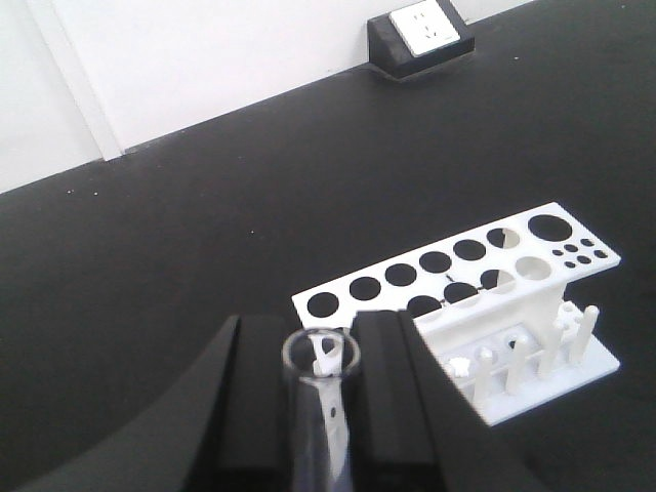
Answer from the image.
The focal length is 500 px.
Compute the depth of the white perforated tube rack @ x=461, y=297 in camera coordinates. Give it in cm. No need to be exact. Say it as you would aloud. thirty-five centimetres
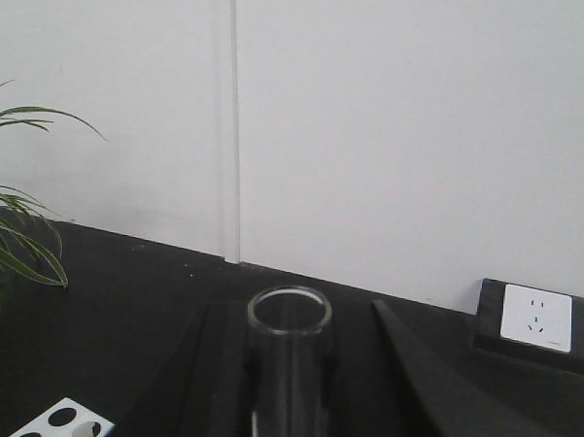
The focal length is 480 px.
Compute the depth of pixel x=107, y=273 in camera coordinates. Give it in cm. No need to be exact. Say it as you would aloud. eighty-six centimetres
